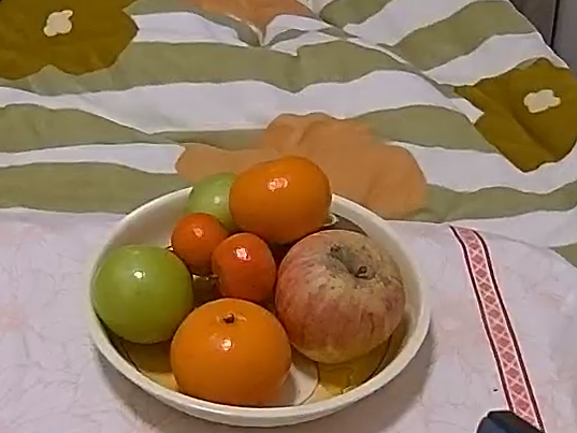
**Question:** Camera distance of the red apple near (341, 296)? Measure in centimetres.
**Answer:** About 40.5 centimetres

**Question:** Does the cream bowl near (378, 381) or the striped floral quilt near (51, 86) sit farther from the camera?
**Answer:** The striped floral quilt

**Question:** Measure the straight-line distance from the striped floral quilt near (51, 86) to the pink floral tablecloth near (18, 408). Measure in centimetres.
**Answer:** About 69.6 centimetres

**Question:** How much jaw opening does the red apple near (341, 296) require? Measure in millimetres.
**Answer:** About 70 millimetres

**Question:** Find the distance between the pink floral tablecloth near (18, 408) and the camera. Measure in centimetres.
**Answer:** About 42.3 centimetres

